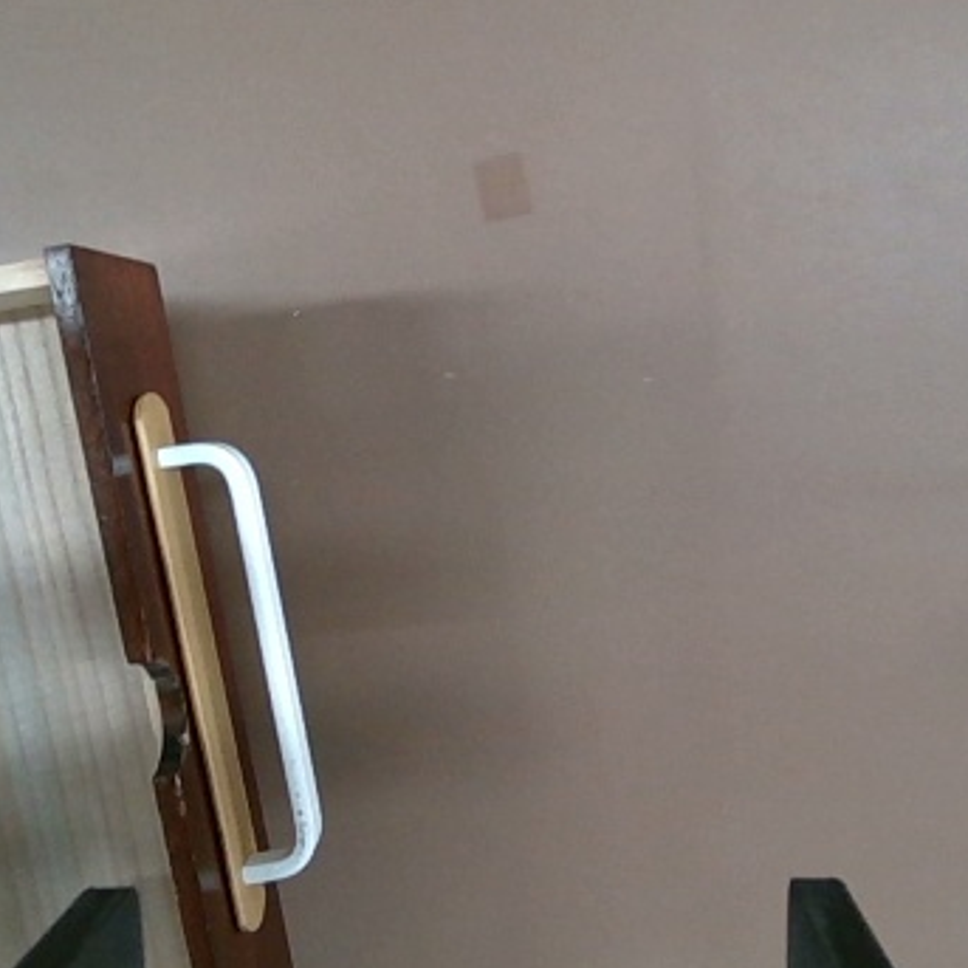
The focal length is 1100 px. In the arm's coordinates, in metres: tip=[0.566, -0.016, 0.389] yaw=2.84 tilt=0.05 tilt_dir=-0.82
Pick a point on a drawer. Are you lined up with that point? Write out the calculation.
Drawer: at (7, 594)
Where the gripper would land: (545, 496)
Offset right in the picture ~ -0.197 m
Offset up in the picture ~ -0.016 m
Picture right, in the arm's axes = (cos(yaw), sin(yaw)) = (cos(2.84), sin(2.84)) = (-0.955, 0.297)
Picture up, in the arm's axes = (-sin(yaw), cos(yaw)) = (-0.297, -0.955)
Move = offset right * picture right + offset up * picture up = -0.197 * (-0.955, 0.297) + (-0.016) * (-0.297, -0.955) = (0.193, -0.043) m
Target = tip + move = (0.566, -0.016) + (0.193, -0.043) = (0.759, -0.059) m
Length of the move = sqrt(0.193**2 + (-0.043)**2) = 0.198 m
Lined up (within 0.02 m)? 0.198 >= 0.02, so no
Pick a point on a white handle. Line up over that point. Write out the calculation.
White handle: at (227, 461)
Where the gripper would land: (545, 496)
Offset right in the picture ~ -0.110 m
Offset up in the picture ~ 0.033 m
Picture right, in the arm's axes = (cos(yaw), sin(yaw)) = (cos(2.84), sin(2.84)) = (-0.955, 0.297)
Picture up, in the arm's axes = (-sin(yaw), cos(yaw)) = (-0.297, -0.955)
Move = offset right * picture right + offset up * picture up = -0.110 * (-0.955, 0.297) + 0.033 * (-0.297, -0.955) = (0.095, -0.064) m
Target = tip + move = (0.566, -0.016) + (0.095, -0.064) = (0.661, -0.080) m
Length of the move = sqrt(0.095**2 + (-0.064)**2) = 0.115 m
Lined up to begin with (within 0.02 m)? 0.115 >= 0.02, so no
